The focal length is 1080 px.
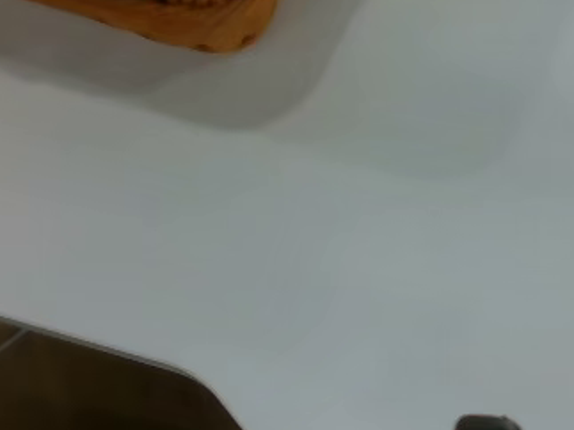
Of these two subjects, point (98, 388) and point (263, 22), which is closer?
point (263, 22)

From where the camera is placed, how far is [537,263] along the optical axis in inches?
17.82

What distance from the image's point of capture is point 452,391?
1.448 feet

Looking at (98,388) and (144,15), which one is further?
(98,388)

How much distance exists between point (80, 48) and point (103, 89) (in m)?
0.024

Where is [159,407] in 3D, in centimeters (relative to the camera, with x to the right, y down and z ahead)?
(-13.7, 20.9, 118.7)

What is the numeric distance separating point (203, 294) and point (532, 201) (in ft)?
0.481

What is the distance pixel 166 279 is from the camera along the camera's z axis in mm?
468

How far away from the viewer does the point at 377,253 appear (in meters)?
0.461

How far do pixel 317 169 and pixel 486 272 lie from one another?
0.087m

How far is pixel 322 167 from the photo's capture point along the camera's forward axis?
476mm

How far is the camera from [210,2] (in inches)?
16.75

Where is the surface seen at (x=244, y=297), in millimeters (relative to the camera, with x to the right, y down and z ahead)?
(-18, 35, 462)

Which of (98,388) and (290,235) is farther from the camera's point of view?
(98,388)

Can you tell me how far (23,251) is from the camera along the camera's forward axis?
47.9 cm

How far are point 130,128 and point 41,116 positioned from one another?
0.041 meters

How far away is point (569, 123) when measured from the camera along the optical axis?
0.469 meters

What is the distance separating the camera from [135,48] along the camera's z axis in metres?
0.503

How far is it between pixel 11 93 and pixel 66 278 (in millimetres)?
93

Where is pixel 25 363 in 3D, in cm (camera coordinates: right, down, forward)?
(-28.7, 16.4, 122.5)

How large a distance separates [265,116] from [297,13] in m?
0.053
